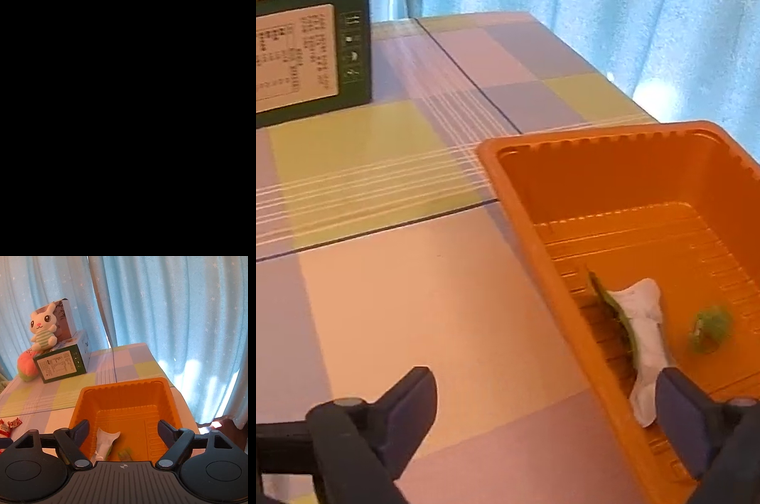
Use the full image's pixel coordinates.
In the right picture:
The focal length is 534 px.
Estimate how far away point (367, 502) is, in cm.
6.5
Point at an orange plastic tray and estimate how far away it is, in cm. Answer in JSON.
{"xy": [752, 238], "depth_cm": 39.6}
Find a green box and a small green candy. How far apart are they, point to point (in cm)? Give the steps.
Green box: pixel (268, 67), depth: about 41.5 cm
Small green candy: pixel (711, 330), depth: about 34.0 cm
Gap in the image plane: about 42.2 cm
Depth gap = 41.5 - 34.0 = 7.5 cm
Straight-line distance = sqrt(gap in the image plane^2 + depth gap^2) = sqrt(42.2^2 + 7.5^2) = 42.9 cm
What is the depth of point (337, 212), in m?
0.385
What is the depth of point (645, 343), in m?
0.309
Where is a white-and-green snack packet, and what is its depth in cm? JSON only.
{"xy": [643, 330], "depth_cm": 31.6}
